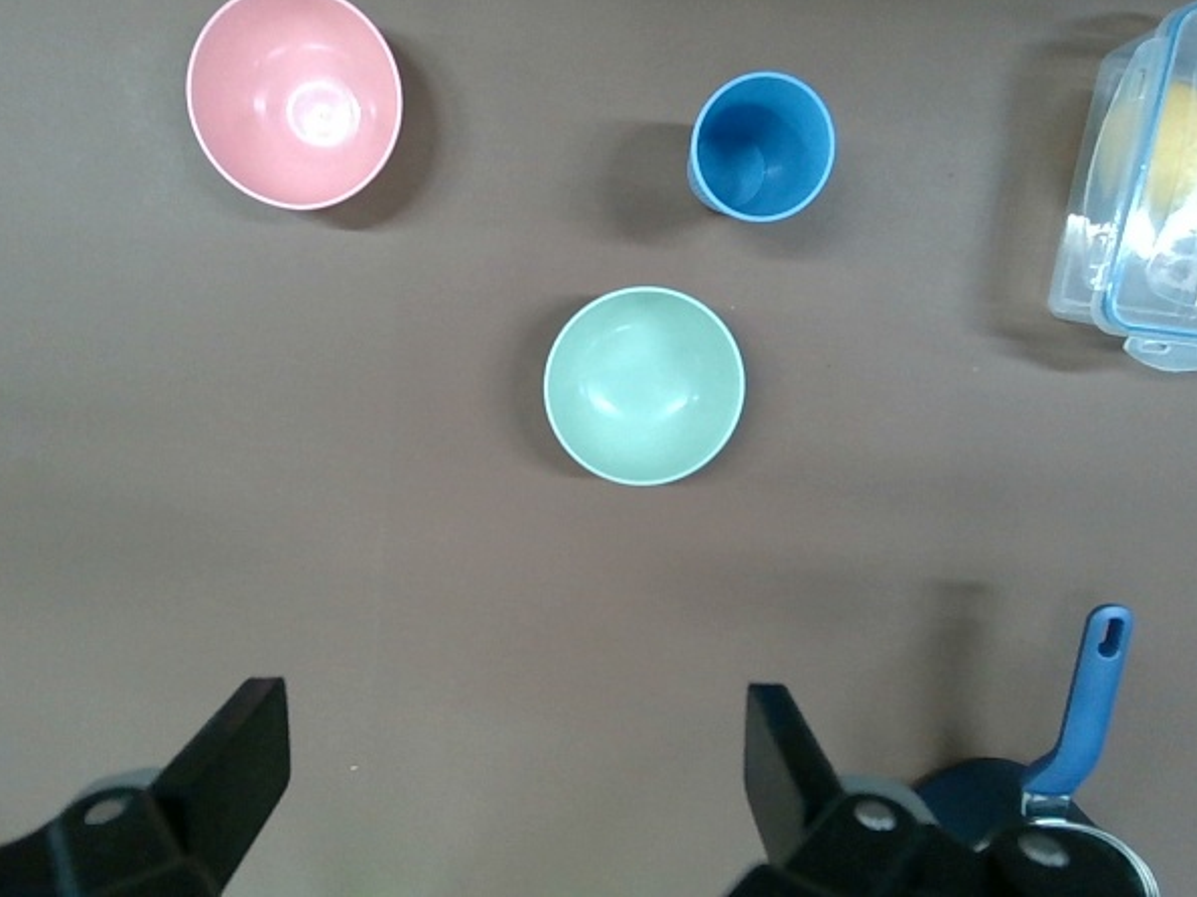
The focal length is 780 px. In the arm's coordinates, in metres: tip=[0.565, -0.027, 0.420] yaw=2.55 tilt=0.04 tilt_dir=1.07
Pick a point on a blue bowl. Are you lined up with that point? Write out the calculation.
Blue bowl: at (643, 377)
Going straight down, the gripper lands at: (552, 419)
Gap right in the picture ≈ 0.066 m
Gap up in the picture ≈ 0.023 m
Picture right, in the arm's axes = (cos(yaw), sin(yaw)) = (cos(2.55), sin(2.55)) = (-0.830, 0.558)
Picture up, in the arm's axes = (-sin(yaw), cos(yaw)) = (-0.558, -0.830)
Move = gap right × picture right + gap up × picture up = 0.066 × (-0.830, 0.558) + 0.023 × (-0.558, -0.830) = (-0.068, 0.018) m
Target = tip + move = (0.565, -0.027) + (-0.068, 0.018) = (0.497, -0.009) m
Length of the move = √((-0.068)² + 0.018²) = 0.070 m
Lined up (within 0.02 m)? 0.070 ≥ 0.02, so no
